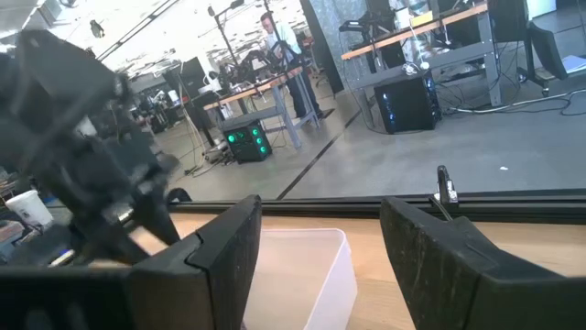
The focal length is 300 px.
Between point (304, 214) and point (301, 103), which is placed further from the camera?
point (301, 103)

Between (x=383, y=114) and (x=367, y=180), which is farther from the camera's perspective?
(x=383, y=114)

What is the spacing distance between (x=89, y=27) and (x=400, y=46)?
4430 millimetres

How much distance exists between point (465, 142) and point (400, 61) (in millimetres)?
1063

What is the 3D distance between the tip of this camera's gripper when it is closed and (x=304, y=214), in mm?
376

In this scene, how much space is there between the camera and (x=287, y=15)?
4015mm

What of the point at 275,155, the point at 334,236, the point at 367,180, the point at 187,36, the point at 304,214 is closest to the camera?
the point at 334,236

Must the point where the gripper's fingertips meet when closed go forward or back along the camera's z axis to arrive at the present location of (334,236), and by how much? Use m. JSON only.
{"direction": "forward", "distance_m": 0.190}

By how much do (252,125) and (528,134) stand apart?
8.968ft

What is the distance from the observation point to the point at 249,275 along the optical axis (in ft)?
0.304

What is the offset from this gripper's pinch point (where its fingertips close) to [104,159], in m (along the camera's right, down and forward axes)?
(-0.178, -0.022, 0.151)

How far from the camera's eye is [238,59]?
4.142 metres

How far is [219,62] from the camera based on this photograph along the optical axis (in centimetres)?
419.8

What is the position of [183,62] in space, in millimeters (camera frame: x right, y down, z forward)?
(-1627, -1518, 4388)

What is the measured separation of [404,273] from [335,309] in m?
0.193

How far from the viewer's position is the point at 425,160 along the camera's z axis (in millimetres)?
2321

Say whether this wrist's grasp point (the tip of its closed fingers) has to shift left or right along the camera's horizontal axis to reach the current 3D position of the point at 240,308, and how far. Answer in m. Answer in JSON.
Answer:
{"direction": "left", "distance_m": 0.025}

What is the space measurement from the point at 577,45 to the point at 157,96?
16.862ft

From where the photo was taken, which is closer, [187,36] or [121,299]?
[121,299]

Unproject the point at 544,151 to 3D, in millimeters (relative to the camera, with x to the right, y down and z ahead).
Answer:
(1626, -80, 1873)

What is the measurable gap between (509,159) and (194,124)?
13.047ft

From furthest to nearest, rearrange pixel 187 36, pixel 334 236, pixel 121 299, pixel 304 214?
1. pixel 187 36
2. pixel 304 214
3. pixel 334 236
4. pixel 121 299

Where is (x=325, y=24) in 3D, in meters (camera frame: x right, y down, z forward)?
(0.426, -1.781, 3.733)

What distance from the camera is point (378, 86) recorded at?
2.932 metres

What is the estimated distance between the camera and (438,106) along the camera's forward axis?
289.9 cm

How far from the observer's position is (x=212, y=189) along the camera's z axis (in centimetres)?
347.6

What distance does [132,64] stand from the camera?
4.488 meters
